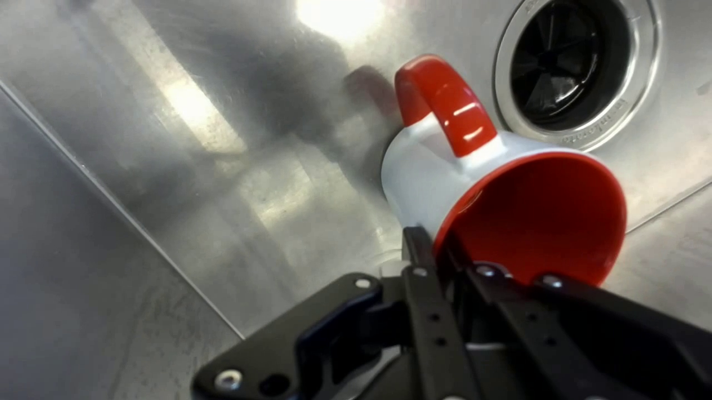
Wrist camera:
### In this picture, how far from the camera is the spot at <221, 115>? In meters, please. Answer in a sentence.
Looking through the camera, the spot at <221, 115> is about 0.231 meters away.

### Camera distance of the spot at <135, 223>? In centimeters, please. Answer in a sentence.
The spot at <135, 223> has a depth from the camera of 24.2 centimeters.

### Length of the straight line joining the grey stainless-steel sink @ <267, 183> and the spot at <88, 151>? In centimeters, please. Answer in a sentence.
distance from the grey stainless-steel sink @ <267, 183> to the spot at <88, 151> is roughly 9.7 centimeters

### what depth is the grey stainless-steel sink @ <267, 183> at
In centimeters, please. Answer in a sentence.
From the viewpoint of this photo, the grey stainless-steel sink @ <267, 183> is 25.3 centimeters away.

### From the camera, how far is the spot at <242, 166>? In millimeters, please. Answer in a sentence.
The depth of the spot at <242, 166> is 245 millimeters.

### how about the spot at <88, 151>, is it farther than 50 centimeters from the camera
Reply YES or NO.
NO

